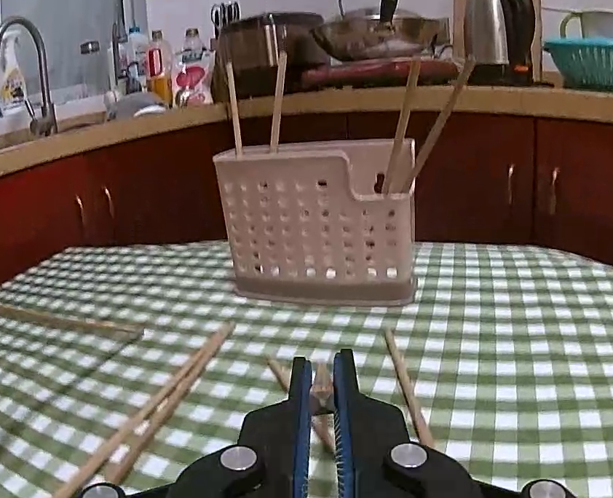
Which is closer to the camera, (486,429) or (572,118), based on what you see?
(486,429)

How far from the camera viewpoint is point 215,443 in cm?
25.9

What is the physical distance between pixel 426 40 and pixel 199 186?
639 millimetres

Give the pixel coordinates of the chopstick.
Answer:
(53, 318)

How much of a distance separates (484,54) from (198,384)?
79.9 cm

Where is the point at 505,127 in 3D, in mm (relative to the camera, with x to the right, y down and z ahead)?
(303, -188, 620)

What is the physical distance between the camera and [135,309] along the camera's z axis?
0.449 meters

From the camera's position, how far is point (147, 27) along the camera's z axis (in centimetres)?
138.2

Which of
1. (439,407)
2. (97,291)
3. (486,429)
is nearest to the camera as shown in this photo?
(486,429)

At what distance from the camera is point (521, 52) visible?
2.372 feet

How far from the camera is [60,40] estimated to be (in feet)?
4.266

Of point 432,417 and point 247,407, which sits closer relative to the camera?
point 432,417

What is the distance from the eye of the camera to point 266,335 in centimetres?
38.0

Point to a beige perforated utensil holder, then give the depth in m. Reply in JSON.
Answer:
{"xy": [319, 223], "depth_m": 0.392}

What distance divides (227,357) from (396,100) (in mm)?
546

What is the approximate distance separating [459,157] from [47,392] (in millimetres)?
656

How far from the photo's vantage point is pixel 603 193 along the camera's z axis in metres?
0.546

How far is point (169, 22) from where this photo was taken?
1432mm

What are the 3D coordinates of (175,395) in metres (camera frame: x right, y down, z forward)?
(-0.096, 0.107, 0.306)
